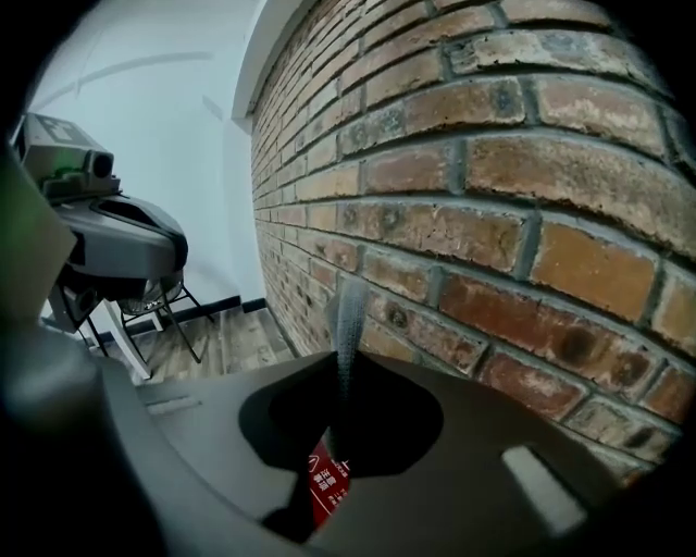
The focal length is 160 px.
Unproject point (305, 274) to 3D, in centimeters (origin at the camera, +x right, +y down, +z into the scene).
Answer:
(-11.5, 0.7, 43.7)

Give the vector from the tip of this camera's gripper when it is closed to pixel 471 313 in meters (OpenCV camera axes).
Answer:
(0.124, -0.014, 0.024)

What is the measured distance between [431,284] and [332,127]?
0.29 meters

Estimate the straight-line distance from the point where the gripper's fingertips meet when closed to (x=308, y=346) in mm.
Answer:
555

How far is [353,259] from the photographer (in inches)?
10.04

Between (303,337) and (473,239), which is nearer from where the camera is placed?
(473,239)

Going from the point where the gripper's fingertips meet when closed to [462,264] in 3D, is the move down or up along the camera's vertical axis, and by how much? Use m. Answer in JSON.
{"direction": "up", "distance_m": 0.060}

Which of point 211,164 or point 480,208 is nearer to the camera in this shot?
point 480,208

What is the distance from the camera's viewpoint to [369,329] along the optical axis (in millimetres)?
263

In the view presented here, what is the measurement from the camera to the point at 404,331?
203 mm

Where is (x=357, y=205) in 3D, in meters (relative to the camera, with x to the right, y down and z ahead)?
(0.014, -0.096, 0.223)

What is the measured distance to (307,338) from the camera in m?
0.57

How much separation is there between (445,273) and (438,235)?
0.123ft

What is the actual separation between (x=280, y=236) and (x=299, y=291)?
217 mm

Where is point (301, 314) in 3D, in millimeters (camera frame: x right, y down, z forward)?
(-159, 149, 552)

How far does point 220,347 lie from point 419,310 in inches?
46.48

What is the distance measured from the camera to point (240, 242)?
1.04 metres

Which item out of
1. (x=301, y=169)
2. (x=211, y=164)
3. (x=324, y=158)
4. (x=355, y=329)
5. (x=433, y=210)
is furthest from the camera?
(x=211, y=164)

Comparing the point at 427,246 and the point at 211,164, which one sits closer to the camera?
the point at 427,246

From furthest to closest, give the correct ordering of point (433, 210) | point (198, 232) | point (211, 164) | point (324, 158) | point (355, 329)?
point (198, 232), point (211, 164), point (324, 158), point (433, 210), point (355, 329)

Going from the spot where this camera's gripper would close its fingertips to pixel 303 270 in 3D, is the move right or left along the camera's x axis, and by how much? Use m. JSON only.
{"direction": "left", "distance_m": 0.112}

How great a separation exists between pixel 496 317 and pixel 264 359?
39.57 inches

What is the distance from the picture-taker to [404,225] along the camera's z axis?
0.564 feet

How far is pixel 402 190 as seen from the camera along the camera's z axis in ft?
0.53

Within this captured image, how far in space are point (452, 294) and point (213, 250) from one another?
1.42 metres

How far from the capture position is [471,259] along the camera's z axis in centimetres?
12.3

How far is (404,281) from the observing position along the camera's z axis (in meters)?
0.19
